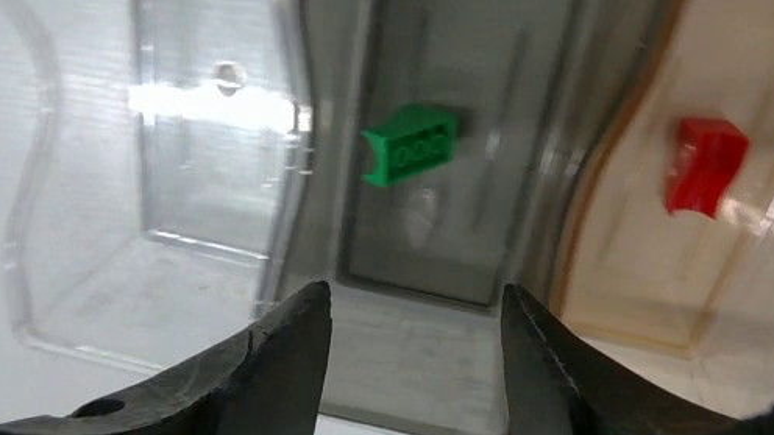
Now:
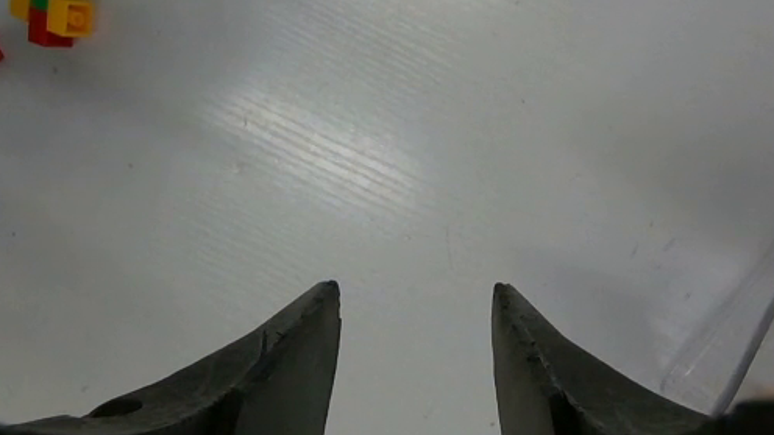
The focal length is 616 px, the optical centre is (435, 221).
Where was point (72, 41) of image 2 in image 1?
out of view
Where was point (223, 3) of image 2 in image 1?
out of view
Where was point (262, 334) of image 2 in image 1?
on the gripper
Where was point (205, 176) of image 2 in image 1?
out of view
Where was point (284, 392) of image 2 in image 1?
on the gripper
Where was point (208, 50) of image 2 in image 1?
out of view
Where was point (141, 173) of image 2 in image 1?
out of view
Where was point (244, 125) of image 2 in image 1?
out of view
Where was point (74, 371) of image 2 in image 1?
out of view
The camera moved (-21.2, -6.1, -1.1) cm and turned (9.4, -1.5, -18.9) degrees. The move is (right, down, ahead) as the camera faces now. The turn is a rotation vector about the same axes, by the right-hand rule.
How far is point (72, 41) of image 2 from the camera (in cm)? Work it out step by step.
In image 1: out of view, so can't triangulate
Depth ≈ 29.2 cm
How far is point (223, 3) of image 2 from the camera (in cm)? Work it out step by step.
In image 1: out of view, so can't triangulate
Depth ≈ 26.8 cm
